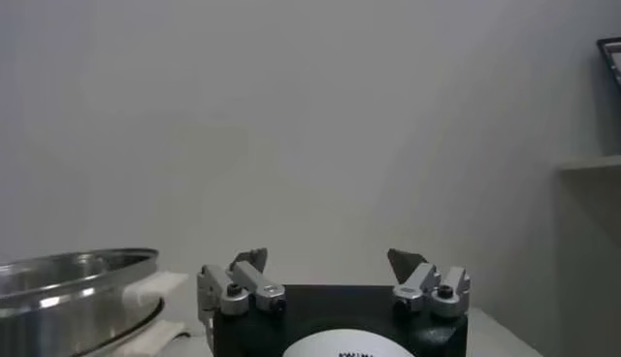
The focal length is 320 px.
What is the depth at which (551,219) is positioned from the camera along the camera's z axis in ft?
2.286

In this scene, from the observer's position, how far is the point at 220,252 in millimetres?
673

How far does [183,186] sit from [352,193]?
1.165 ft

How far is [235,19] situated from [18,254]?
2.192 feet

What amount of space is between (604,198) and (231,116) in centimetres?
82.7

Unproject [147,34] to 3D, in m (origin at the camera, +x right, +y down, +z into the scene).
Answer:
(-0.348, -0.309, 0.668)

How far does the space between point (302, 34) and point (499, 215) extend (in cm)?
57.4

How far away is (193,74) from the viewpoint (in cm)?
67.1

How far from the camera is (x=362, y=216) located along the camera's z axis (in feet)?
2.235

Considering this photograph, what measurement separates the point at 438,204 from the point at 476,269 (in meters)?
0.162

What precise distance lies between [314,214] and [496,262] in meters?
0.405

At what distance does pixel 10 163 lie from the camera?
0.669m

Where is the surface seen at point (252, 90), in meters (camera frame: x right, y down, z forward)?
(-0.129, -0.192, 0.675)

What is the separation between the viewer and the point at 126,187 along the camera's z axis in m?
0.672

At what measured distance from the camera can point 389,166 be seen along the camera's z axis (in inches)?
26.87

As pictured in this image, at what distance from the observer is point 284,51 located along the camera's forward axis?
2.217ft

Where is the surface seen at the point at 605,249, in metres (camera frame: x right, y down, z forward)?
(0.641, 0.148, 0.701)

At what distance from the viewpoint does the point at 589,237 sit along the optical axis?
70.0cm
